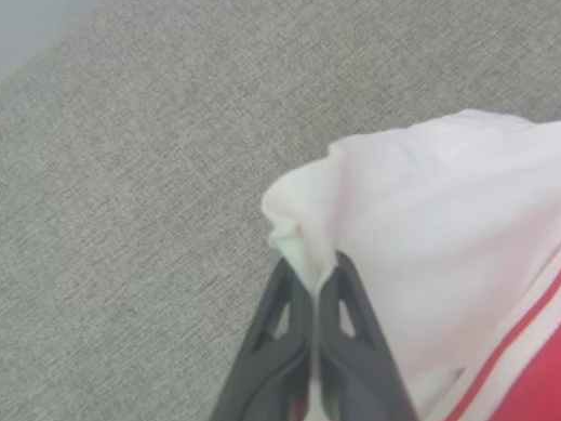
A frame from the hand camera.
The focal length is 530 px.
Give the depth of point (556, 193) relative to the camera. Close to 16.8 cm.
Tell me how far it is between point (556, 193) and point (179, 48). My estimate is 16.4 cm.
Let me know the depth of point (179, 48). Roughly 23.7 cm.
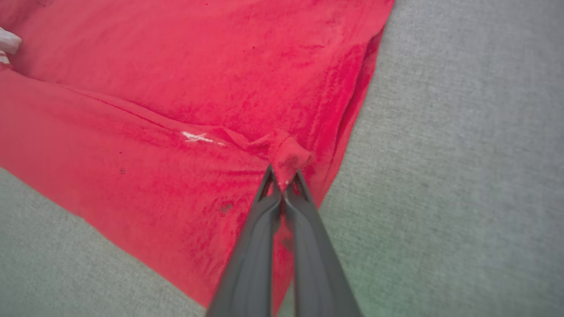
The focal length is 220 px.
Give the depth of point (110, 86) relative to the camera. Close to 16.3 cm.
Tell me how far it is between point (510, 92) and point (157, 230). My estimate is 21.9 cm.
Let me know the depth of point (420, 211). Roughly 10.5 cm.
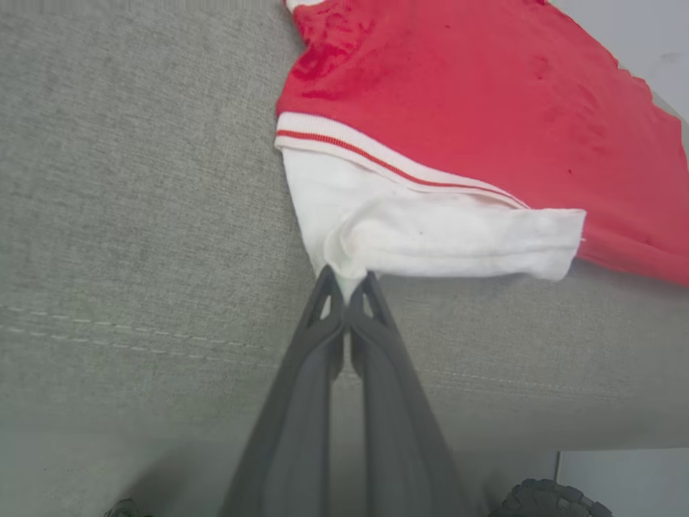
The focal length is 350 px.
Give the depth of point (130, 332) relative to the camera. Close to 12.5 cm.
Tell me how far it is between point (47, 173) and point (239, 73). My estimate is 8.5 cm.
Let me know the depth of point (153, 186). Roughly 13.4 cm.
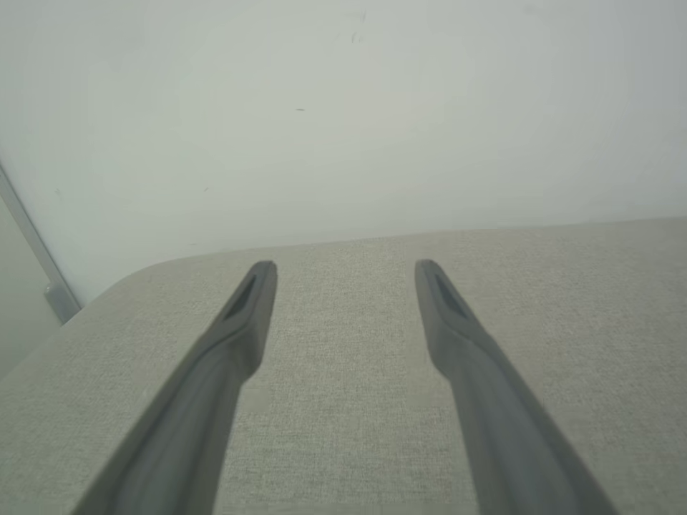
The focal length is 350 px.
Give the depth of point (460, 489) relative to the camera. Close to 19.0 cm.
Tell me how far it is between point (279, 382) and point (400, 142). My estimate is 45.5 cm.
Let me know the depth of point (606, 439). Roughly 19.4 cm.
